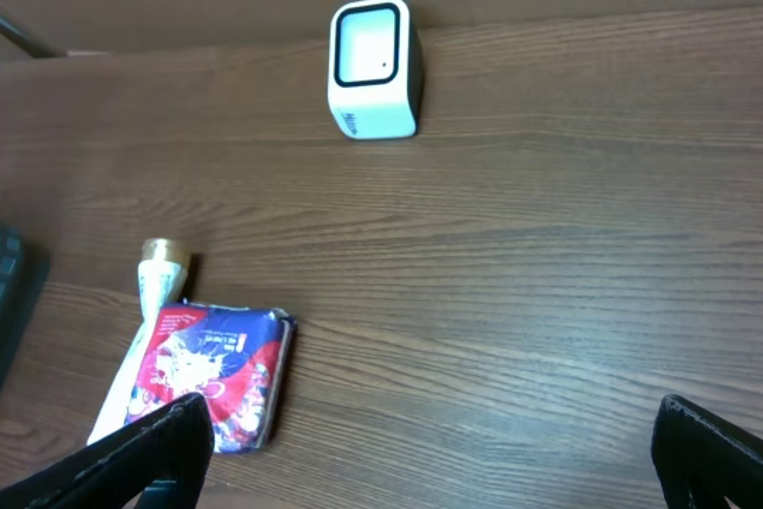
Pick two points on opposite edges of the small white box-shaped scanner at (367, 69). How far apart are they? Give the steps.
True size: about 10.1 cm
Opposite edges: (329, 69), (423, 69)
Size in the image = 423 - 329 = 94 px
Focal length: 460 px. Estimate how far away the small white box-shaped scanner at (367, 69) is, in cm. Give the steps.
Distance = focal length * true size / size in the image = 460 * 10.1 / 94 = 49.4 cm
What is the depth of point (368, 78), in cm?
46.8
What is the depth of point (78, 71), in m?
0.745
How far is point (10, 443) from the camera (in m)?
0.505
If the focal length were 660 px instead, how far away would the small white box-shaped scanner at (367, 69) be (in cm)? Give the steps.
Distance = focal length * true size / size in the image = 660 * 10.1 / 94 = 70.9 cm
